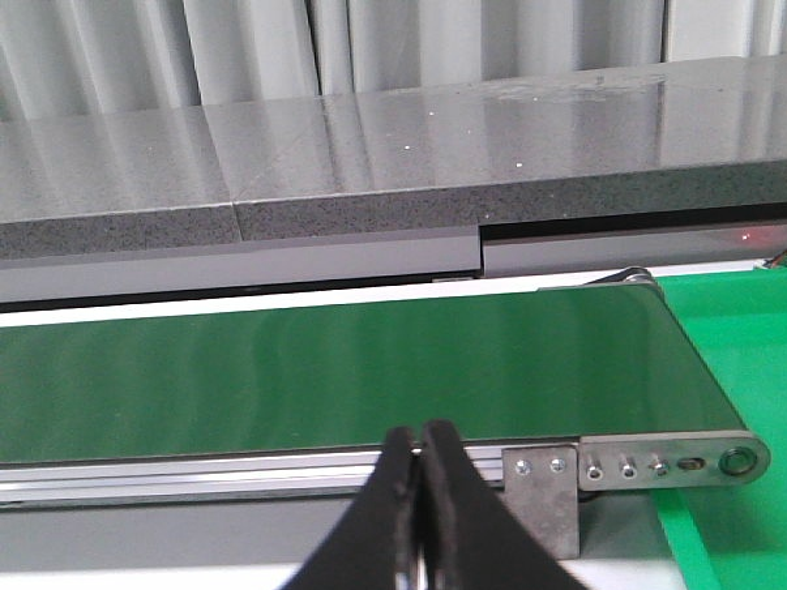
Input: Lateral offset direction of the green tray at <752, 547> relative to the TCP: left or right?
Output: right
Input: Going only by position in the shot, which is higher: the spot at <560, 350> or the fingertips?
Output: the spot at <560, 350>
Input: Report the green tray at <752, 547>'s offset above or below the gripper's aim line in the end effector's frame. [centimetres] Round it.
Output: down: 15 centimetres
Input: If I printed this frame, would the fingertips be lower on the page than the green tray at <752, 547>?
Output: no
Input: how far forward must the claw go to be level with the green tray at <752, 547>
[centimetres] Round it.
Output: 15 centimetres
